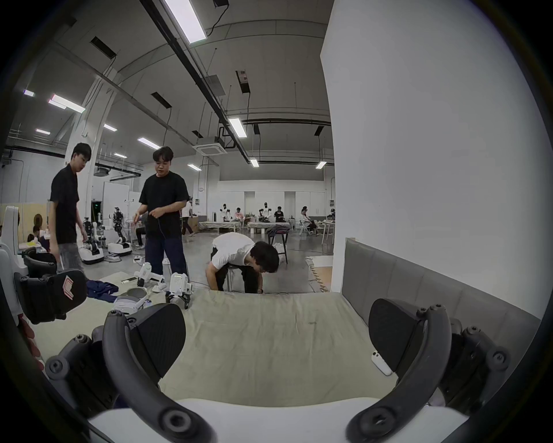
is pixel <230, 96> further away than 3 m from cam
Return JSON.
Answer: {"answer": true}
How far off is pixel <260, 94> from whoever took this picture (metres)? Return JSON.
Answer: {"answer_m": 4.74}
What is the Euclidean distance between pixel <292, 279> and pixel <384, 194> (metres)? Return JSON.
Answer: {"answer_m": 2.08}
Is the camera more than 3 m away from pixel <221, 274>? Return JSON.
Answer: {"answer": false}
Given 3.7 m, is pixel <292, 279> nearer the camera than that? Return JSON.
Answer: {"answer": true}
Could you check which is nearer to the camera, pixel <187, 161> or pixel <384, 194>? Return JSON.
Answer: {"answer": "pixel <384, 194>"}
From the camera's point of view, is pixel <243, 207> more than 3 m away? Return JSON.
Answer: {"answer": true}
